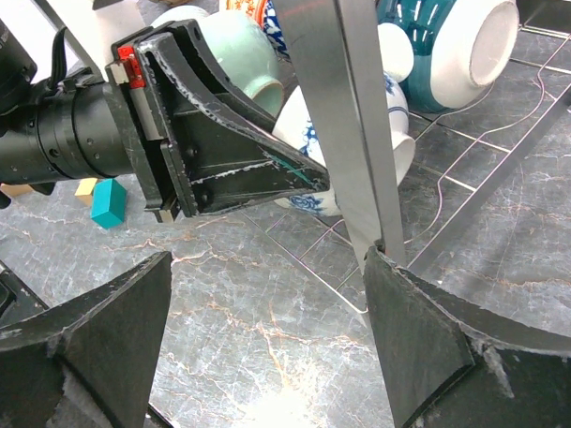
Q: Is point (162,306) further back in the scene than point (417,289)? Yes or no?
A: yes
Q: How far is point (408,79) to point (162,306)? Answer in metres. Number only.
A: 0.232
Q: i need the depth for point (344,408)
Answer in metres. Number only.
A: 0.275
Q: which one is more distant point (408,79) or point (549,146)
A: point (549,146)
